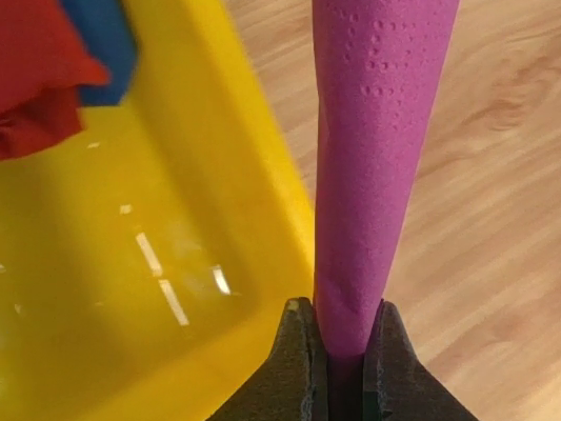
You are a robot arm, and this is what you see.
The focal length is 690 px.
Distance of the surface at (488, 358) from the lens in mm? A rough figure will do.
337 millimeters
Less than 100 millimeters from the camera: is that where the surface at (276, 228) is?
no
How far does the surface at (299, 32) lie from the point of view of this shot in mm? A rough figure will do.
303 millimeters
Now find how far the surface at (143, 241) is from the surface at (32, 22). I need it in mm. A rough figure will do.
92 millimeters
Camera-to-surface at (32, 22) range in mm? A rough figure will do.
219 millimeters
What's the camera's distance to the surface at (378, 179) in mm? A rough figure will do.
88 millimeters
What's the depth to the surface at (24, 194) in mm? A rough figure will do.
261 millimeters
